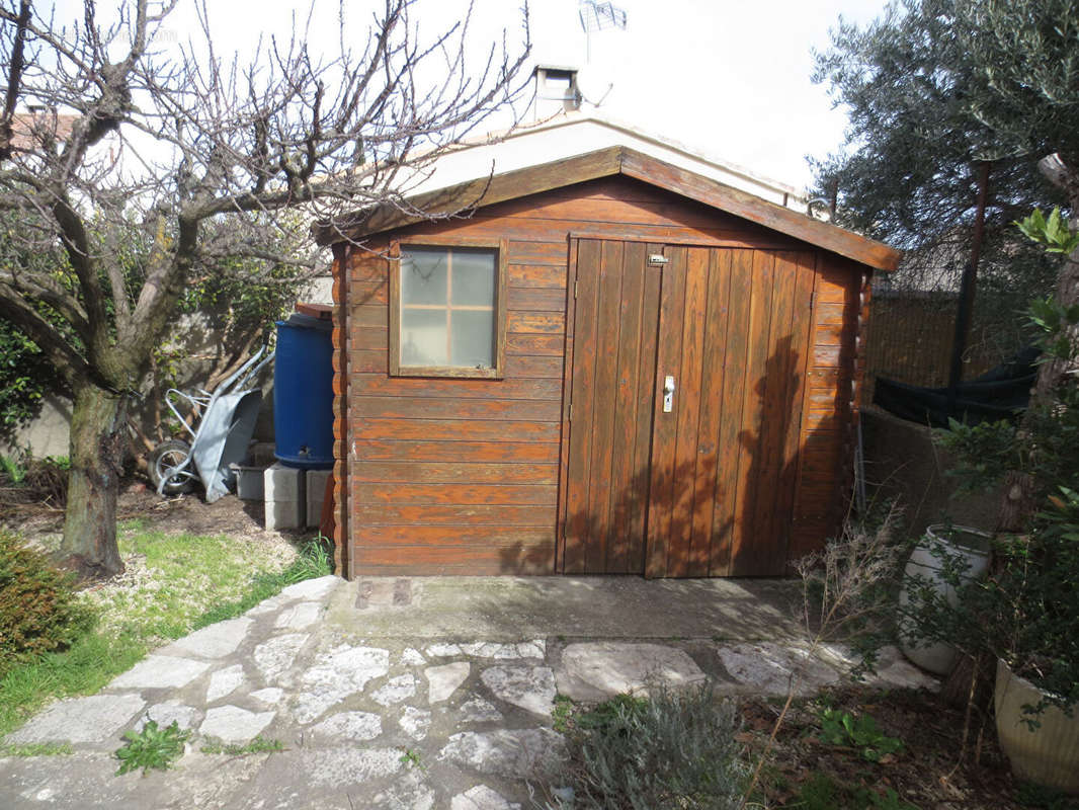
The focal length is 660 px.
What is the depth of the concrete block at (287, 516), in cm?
544.5
